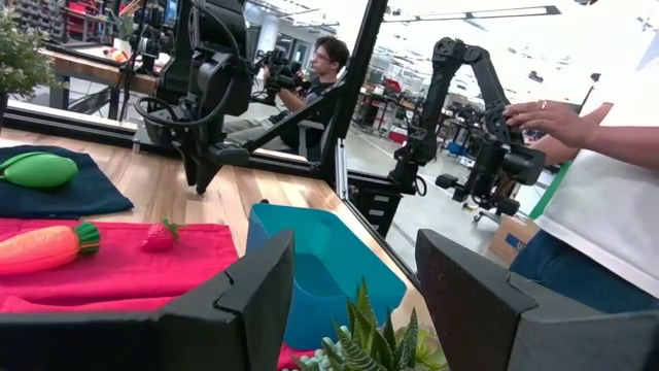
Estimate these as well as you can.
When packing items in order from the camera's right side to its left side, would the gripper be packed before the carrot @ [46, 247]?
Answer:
yes
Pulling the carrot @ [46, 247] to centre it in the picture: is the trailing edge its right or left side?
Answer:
left
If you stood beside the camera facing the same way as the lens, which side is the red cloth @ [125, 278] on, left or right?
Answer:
left
